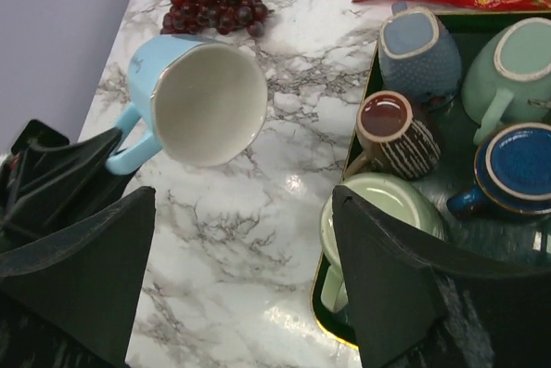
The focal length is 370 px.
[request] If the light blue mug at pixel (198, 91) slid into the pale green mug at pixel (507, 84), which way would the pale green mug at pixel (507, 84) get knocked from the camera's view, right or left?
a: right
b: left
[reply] a
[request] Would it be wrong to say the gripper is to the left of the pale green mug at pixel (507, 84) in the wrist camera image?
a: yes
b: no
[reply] b
